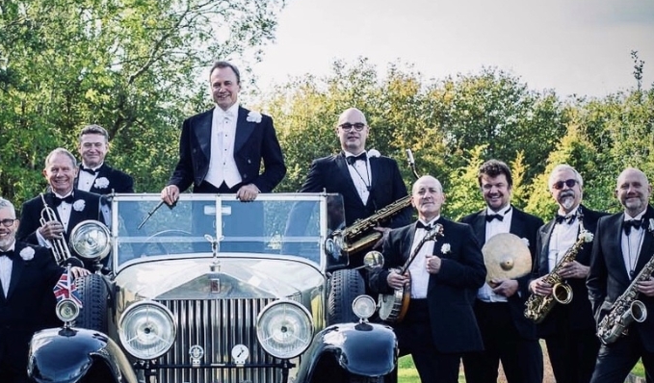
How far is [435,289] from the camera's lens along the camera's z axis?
861cm

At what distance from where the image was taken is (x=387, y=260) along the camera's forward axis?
8970mm

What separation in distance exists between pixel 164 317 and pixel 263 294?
67 cm

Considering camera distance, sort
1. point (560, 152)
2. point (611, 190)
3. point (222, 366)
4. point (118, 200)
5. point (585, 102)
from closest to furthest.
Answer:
point (222, 366) < point (118, 200) < point (611, 190) < point (560, 152) < point (585, 102)

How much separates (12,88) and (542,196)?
1330 centimetres

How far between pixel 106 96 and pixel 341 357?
25.6m

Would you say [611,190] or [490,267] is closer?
[490,267]

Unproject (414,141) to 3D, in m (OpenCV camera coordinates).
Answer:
(3.65, -2.07, 49.49)

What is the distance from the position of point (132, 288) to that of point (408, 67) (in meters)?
45.2

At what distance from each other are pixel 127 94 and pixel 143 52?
1.61 m

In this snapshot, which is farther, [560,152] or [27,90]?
[560,152]

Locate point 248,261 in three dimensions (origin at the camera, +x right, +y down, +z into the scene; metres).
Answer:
(-0.54, 0.48, 7.96)

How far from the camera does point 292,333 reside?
7.15 metres

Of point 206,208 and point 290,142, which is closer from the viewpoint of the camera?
point 206,208

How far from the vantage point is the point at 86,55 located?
30.7 meters

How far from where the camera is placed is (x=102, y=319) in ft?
25.6

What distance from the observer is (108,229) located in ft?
27.5

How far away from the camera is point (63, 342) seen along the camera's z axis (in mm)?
6896

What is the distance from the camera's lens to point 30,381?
7.96 metres

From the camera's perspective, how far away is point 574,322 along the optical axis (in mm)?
8773

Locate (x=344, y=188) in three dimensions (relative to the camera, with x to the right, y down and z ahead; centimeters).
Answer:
(14, -3, 956)

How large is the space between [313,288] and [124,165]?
85.8 ft

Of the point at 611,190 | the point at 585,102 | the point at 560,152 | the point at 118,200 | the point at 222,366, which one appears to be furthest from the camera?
the point at 585,102
